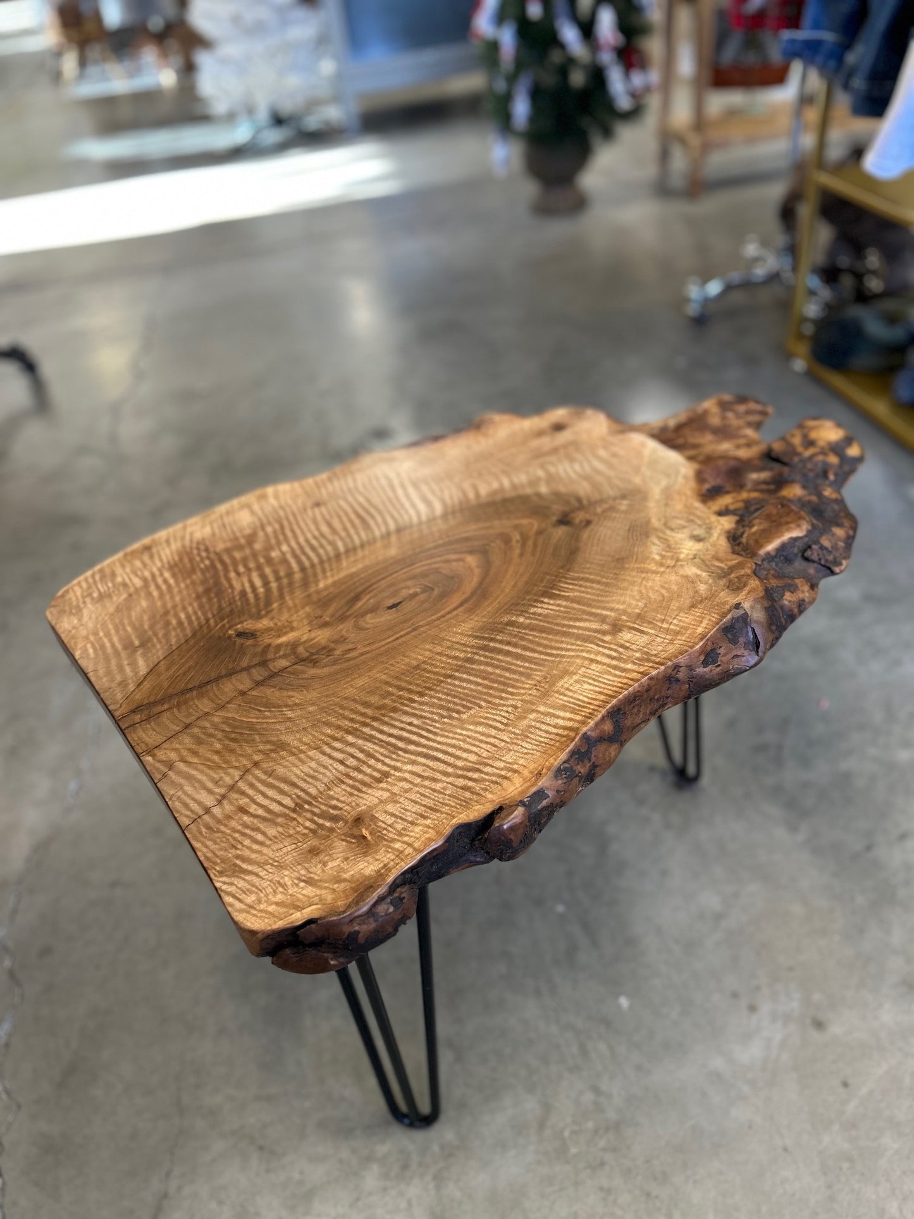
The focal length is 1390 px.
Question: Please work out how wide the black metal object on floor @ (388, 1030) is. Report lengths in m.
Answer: Approximately 0.101m

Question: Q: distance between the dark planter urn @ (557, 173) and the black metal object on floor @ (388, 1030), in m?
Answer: Approximately 3.831m

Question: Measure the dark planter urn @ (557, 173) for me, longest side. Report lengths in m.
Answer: Approximately 0.263m

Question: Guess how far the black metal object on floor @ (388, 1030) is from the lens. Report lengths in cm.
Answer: Approximately 183.8cm

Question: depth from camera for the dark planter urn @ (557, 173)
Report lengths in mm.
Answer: Approximately 4997mm

